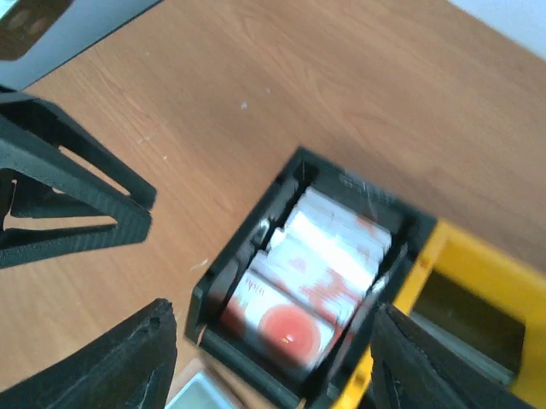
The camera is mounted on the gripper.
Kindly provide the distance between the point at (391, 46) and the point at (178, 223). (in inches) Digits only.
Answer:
12.5
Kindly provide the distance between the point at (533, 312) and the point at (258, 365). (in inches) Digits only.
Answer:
8.2
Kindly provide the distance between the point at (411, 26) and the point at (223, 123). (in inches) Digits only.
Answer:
10.1
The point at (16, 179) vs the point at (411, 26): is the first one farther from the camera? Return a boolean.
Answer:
false
